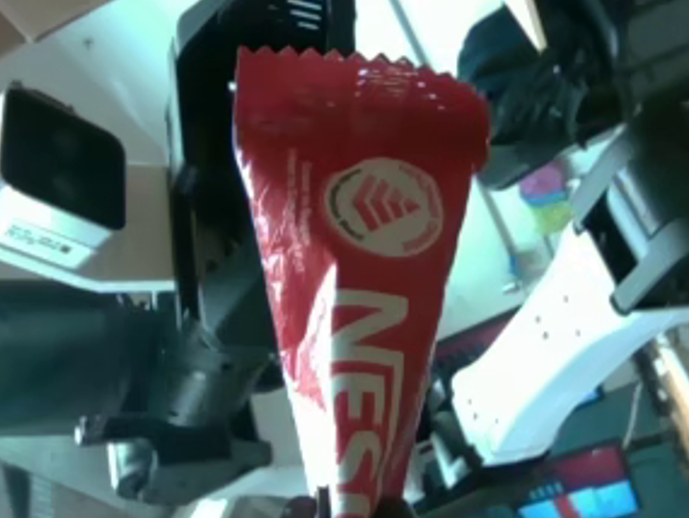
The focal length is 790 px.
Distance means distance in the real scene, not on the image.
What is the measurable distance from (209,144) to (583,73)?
2552 mm

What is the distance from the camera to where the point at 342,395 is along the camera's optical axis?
3.36 inches

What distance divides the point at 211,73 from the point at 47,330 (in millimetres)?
113

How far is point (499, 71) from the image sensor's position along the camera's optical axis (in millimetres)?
2704

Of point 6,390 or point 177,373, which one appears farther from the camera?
point 177,373

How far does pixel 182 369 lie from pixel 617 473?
6.680 ft

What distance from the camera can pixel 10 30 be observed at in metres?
0.87

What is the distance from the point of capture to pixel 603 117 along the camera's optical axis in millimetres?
2711

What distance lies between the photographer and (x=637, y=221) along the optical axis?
0.34m

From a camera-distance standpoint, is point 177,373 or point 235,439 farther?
point 235,439

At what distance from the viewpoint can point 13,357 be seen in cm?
28.6

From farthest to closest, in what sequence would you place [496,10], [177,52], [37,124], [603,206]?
1. [496,10]
2. [603,206]
3. [177,52]
4. [37,124]

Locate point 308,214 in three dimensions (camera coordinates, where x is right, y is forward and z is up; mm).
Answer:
(-4, 90, 5)

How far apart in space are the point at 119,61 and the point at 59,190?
2.74 meters

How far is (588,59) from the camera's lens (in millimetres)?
2591

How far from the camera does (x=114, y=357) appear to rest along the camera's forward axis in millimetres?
307

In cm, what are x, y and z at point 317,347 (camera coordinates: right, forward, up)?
(-0.3, 8.8, -1.0)

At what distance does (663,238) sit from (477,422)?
21.1 cm

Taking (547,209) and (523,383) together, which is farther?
(547,209)

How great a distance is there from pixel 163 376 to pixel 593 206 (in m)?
0.21

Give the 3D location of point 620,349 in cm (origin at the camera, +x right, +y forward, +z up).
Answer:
(13.8, 39.1, -4.5)

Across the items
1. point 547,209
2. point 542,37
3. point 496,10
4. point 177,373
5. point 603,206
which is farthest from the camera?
point 547,209

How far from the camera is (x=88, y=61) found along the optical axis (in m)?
2.77
